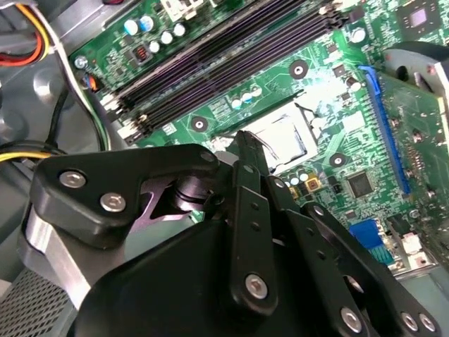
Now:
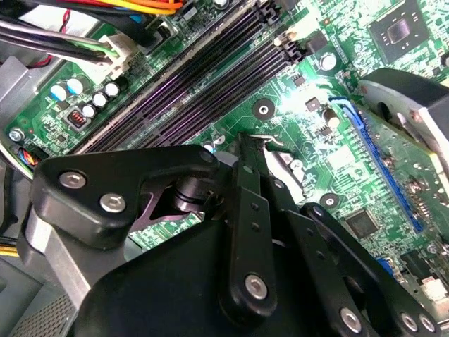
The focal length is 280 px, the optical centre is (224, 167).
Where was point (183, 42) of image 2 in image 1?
[244, 0]
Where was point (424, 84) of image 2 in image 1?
[439, 48]
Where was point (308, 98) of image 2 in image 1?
[336, 65]
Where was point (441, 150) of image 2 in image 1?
[446, 96]
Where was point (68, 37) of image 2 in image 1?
out of view
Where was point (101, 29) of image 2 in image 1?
out of view
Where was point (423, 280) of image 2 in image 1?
[404, 235]
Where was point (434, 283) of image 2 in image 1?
[413, 238]
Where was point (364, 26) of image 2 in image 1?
[392, 9]
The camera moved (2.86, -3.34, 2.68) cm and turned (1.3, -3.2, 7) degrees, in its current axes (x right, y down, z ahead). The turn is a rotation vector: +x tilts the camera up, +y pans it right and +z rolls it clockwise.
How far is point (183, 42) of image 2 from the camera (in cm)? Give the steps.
Match in image 1: (244, 0)
Lens distortion: small
Without the rotation = (244, 0) rotated by (-1.3, 3.2, -7) degrees = (239, 6)
Shift in x = 239 - 183 = 56 px
Pixels from centre = 239 - 224 = 15 px
Depth = (focal length · move right - pixels from centre · move ahead) / shift = (280 · 2.86 - 15 · 2.68) / 56 = (800.8 - 40.2) / 56 = 760.6 / 56 = 13.6 cm
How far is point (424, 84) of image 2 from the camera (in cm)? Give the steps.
Match in image 1: (439, 48)
Lens distortion: small
Without the rotation = (439, 48) rotated by (-1.3, 3.2, -7) degrees = (446, 23)
Shift in y = 23 - 84 = -61 px
Pixels from centre = 23 - 167 = -144 px
Depth = (focal length · move down - pixels from centre · move ahead) / shift = (280 · (-3.34) - (-144) · 2.68) / (-61) = (-935.2 - (-385.92)) / (-61) = -549.28 / (-61) = 9.0 cm
